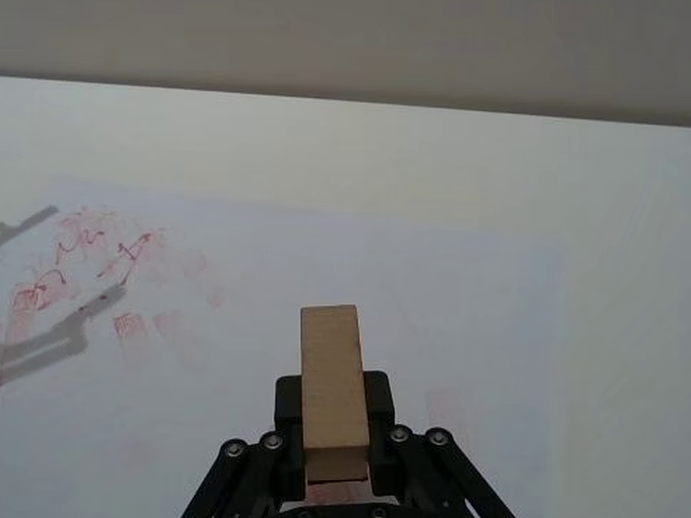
1. What is the depth value of the stamp seen at [333, 390]?
157 millimetres
2. Give me the range from the camera to the paper seen at [458, 292].
252 millimetres
3. Estimate depth: point [354, 473].
154 millimetres
4. How much distance separates the camera from point [17, 7]?
374 millimetres
5. I'd like the distance from the camera to point [688, 507].
191 millimetres
6. Which of these two is further from the camera: point [48, 274], point [273, 101]?
Point [273, 101]
7. What's the depth of point [403, 392] in this frame?
224 millimetres
8. Point [294, 186] — depth?
304 millimetres
